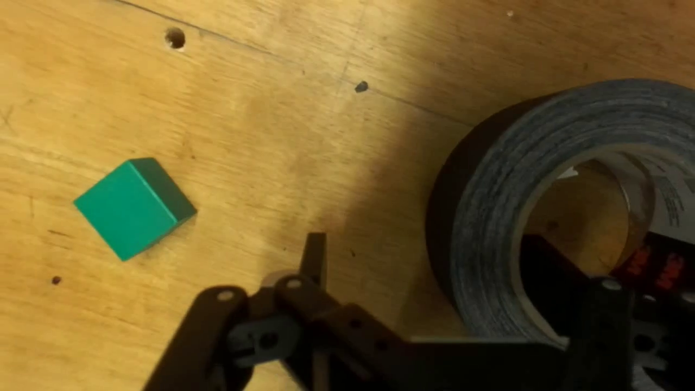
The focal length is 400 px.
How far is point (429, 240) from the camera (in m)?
0.190
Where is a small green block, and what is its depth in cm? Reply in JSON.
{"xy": [133, 207], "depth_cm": 17.3}
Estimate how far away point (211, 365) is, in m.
0.086
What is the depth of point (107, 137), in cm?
19.0
